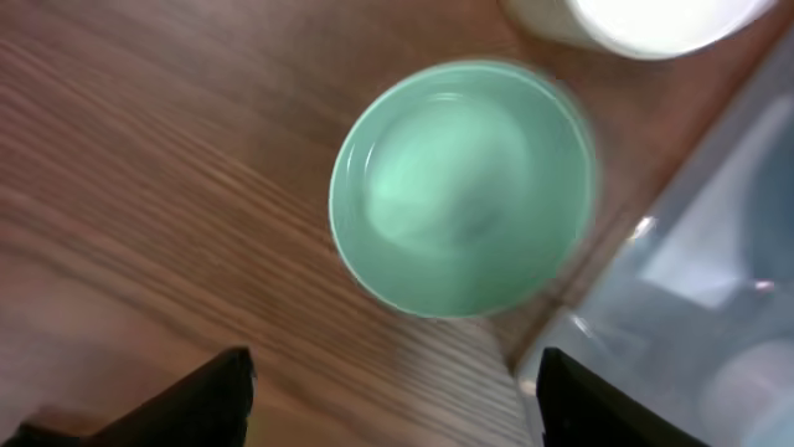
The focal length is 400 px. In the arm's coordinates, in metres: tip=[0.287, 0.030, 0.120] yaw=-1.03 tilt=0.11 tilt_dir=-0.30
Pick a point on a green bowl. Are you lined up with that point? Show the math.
Green bowl: at (464, 181)
Spot straight below the gripper: (378, 194)
Error right in the image ≈ 0.046 m
Error up in the image ≈ 0.007 m
Image right, in the arm's axes = (cos(yaw), sin(yaw)) = (cos(-1.03), sin(-1.03)) = (0.515, -0.857)
Image up, in the arm's axes = (-sin(yaw), cos(yaw)) = (0.857, 0.515)
Move = error right · image right + error up · image up = 0.046 · (0.515, -0.857) + 0.007 · (0.857, 0.515) = (0.030, -0.036) m
New position = tip + move = (0.287, 0.030) + (0.030, -0.036) = (0.317, -0.006) m
Distance to move = √(0.030² + (-0.036)²) = 0.047 m
Lined up (within 0.02 m)? 0.047 ≥ 0.02, so no
